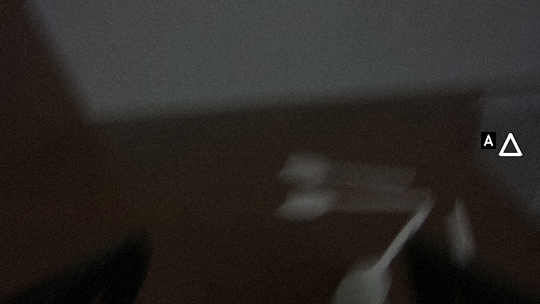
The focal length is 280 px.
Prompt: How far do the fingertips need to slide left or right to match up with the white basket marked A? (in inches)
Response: Close to 10.0 in right.

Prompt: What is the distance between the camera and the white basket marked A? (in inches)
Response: It's about 11.4 in away.

